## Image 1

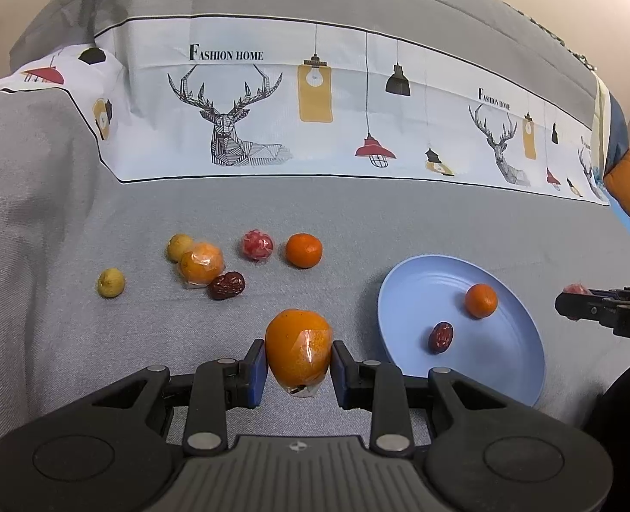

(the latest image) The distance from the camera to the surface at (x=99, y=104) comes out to 314 mm.
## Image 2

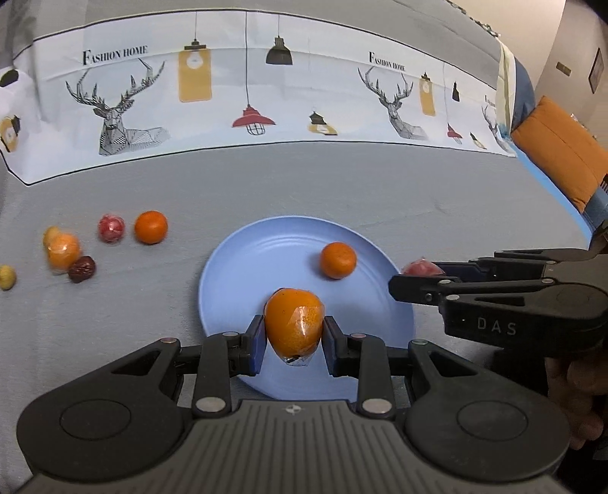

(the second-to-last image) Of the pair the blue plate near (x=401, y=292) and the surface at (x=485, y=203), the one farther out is the surface at (x=485, y=203).
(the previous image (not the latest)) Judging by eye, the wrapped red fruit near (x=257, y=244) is 310 mm from the camera.
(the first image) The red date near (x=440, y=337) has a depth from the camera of 272 mm.
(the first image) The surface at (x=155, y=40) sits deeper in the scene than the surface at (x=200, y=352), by 147 mm.
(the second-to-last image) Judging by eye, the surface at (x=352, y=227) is 397 mm from the camera.
